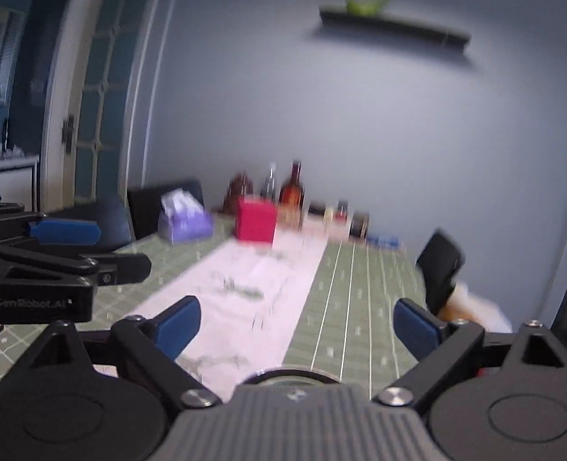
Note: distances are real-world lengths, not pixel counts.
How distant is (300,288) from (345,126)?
2.550 ft

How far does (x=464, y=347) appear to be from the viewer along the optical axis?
0.073 metres

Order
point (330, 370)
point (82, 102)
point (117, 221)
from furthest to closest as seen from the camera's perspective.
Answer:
point (82, 102) → point (117, 221) → point (330, 370)

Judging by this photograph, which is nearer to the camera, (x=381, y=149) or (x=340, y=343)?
(x=340, y=343)

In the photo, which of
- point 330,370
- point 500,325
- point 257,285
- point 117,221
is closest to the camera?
point 330,370

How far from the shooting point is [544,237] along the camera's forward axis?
1.169m

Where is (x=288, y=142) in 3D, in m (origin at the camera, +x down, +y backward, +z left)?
(-0.363, -1.350, -0.019)

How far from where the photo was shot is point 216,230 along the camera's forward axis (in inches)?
43.81

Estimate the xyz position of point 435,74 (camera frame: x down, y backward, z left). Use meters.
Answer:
(-0.632, -1.161, -0.615)

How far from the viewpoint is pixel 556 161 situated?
42.94 inches

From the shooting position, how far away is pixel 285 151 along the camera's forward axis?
1359 millimetres

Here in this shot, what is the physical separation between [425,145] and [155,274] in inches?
42.98

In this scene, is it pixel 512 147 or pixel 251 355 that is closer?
pixel 251 355

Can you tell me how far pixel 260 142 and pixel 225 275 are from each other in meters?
0.753

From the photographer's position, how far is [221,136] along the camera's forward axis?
1.411 m

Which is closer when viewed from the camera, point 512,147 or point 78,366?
point 78,366

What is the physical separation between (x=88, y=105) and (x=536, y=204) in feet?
8.115

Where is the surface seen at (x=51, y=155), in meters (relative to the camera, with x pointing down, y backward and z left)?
(-0.475, -1.762, 1.510)

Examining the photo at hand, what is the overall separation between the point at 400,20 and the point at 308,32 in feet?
1.304

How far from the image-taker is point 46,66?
5.193 ft

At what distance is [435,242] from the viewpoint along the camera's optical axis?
1.067 metres

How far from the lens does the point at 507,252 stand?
122.7 cm

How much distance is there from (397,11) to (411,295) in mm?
1138
